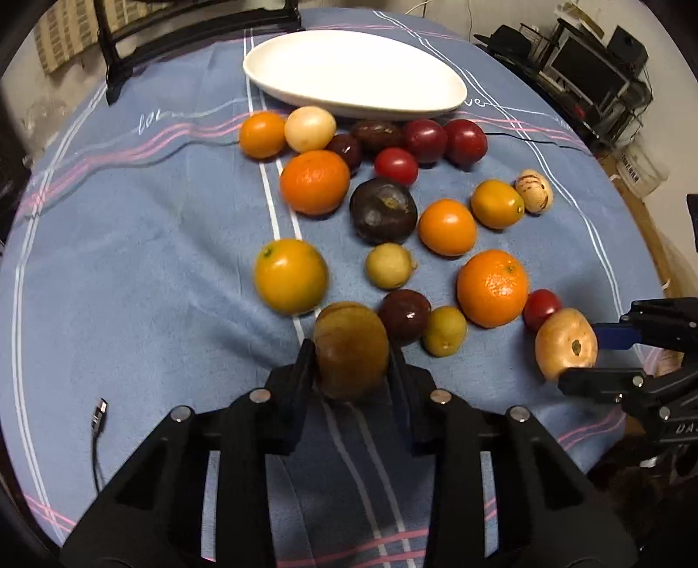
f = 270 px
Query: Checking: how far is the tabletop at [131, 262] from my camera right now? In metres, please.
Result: 0.141
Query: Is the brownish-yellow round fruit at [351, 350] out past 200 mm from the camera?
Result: No.
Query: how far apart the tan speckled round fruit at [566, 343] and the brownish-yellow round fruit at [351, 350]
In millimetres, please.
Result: 124
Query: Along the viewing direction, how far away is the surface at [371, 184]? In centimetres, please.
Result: 16.8
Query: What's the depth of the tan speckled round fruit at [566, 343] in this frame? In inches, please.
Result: 4.4
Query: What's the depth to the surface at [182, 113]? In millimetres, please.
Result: 205
